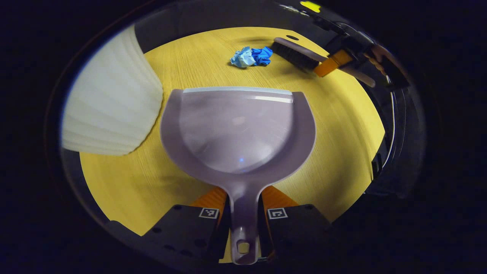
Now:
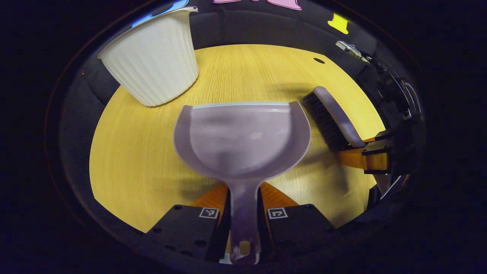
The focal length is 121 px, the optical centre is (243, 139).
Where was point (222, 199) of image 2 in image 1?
on the gripper
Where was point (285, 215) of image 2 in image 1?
on the gripper
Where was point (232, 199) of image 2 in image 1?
on the gripper
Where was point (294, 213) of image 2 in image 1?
on the gripper
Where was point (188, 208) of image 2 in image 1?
on the gripper
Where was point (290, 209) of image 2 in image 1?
on the gripper
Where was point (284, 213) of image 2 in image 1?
on the gripper
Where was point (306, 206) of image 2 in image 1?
on the gripper
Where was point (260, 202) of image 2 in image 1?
on the gripper
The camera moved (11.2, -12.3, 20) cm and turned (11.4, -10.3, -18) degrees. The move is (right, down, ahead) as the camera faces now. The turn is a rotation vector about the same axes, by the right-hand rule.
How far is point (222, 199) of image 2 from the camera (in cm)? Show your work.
Match in image 1: it moves with the camera, so can't triangulate
Depth ≈ 9.6 cm
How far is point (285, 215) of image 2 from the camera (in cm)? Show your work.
Match in image 1: it moves with the camera, so can't triangulate
Depth ≈ 6.4 cm
